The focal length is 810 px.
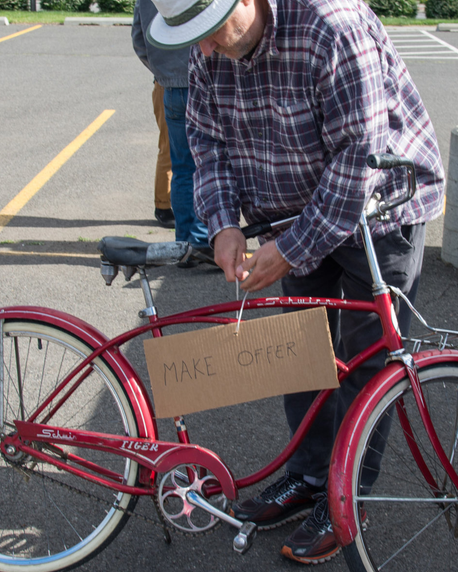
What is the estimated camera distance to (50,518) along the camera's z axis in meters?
2.88

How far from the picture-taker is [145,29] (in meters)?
4.87

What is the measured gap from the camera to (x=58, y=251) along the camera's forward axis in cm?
559

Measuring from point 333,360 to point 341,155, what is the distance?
0.57 m

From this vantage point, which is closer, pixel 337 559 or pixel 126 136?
pixel 337 559

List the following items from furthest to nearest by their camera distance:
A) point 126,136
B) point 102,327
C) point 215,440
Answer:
point 126,136, point 102,327, point 215,440

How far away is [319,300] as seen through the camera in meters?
2.37

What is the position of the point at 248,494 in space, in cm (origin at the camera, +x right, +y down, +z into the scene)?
(8, 79, 307)

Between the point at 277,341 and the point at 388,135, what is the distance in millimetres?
659

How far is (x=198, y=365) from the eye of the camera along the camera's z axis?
7.66ft

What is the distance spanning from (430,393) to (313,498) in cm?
73

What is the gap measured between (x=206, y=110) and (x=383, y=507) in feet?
5.11

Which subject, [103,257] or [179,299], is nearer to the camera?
[103,257]

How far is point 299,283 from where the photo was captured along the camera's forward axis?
270cm

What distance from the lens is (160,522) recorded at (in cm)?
269

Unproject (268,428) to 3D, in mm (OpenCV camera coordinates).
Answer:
(169, 605, 3441)

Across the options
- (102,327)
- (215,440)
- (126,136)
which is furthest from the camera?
(126,136)

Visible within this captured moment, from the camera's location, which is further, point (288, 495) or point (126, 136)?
point (126, 136)

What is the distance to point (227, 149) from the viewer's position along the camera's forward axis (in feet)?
8.30

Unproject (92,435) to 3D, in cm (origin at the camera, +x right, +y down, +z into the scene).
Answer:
(-42, 46, 252)

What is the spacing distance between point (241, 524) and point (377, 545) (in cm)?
55

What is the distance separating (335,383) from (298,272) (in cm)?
41

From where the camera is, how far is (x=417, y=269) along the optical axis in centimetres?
263
